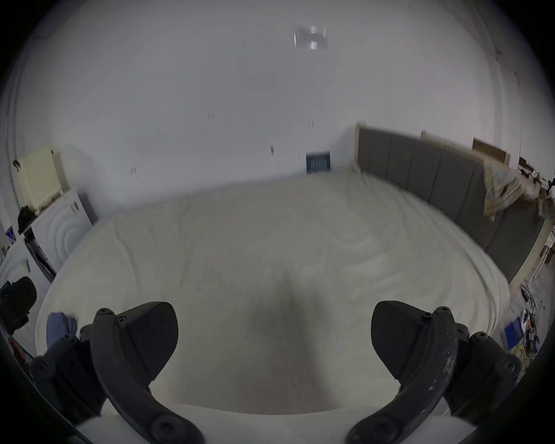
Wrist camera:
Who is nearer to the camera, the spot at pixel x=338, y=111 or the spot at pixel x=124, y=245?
the spot at pixel x=124, y=245
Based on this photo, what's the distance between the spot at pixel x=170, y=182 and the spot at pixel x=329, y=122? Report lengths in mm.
1137 mm
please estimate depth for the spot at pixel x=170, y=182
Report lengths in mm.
1006 mm
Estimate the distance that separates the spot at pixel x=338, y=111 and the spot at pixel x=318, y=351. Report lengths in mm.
1242 mm
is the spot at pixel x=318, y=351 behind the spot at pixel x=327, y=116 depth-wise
no
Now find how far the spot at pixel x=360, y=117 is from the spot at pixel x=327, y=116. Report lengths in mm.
266 mm
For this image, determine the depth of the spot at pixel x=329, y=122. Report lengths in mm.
990 mm
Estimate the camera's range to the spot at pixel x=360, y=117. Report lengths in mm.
990 mm
